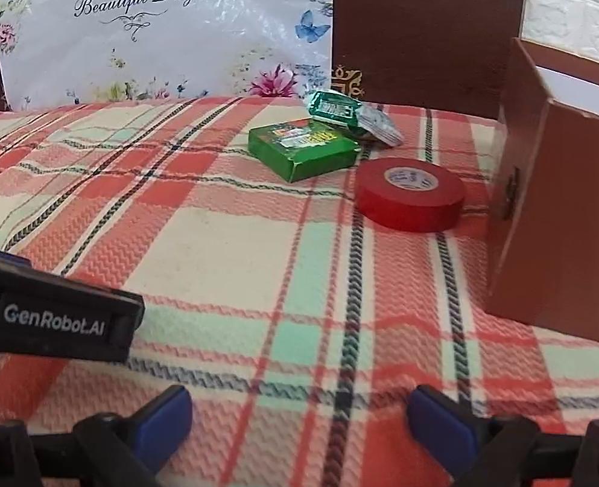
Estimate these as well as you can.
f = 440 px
Could you estimate how far the surface at (311, 408) is from the camera (inches)?
Answer:
Approximately 6 inches.
What's the range from the camera to the surface at (453, 459) (inches)?
Answer:
Approximately 4 inches.
Which is nearest the camera out of the surface at (578, 76) and the surface at (406, 296)?
Answer:
The surface at (406, 296).
What's the range from the camera to the surface at (70, 417) (inches)?
Answer:
Approximately 5 inches.
How far from the camera would you say the surface at (411, 440) is (inches)?
Answer:
Approximately 5 inches.
